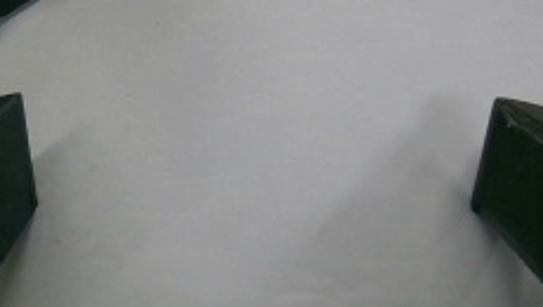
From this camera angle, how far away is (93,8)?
0.115 metres

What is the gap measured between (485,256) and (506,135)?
0.091 ft

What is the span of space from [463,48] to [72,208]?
9.4 centimetres

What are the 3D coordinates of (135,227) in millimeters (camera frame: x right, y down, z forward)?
(-26, 14, 97)

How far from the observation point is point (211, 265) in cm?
9.6

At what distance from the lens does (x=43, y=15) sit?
0.113 meters

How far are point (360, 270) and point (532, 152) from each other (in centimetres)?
3.6

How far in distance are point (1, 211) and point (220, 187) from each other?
41mm

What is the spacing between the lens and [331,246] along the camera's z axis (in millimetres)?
100

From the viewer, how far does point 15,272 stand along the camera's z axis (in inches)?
3.58

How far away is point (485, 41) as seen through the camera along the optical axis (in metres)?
0.124

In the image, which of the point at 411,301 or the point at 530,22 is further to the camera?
the point at 530,22

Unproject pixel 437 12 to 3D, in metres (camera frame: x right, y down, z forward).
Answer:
(0.040, -0.034, 0.126)

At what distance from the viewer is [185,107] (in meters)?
0.108

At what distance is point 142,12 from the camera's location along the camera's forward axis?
0.382 feet

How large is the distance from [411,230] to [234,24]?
5.9cm

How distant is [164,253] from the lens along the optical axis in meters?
0.096

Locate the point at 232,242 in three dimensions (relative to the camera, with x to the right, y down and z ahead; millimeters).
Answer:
(-8, 17, 98)

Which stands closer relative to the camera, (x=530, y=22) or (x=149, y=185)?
(x=149, y=185)
